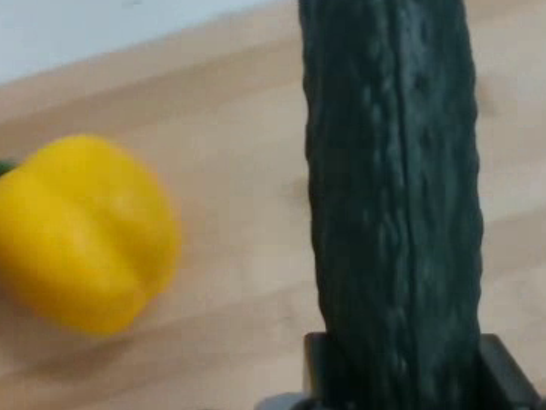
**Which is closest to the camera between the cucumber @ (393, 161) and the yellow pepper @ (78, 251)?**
The cucumber.

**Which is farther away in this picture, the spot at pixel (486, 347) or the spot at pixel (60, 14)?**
The spot at pixel (60, 14).

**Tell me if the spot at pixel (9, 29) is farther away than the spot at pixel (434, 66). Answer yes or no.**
Yes.

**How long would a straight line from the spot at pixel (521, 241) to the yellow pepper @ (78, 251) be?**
196 millimeters.

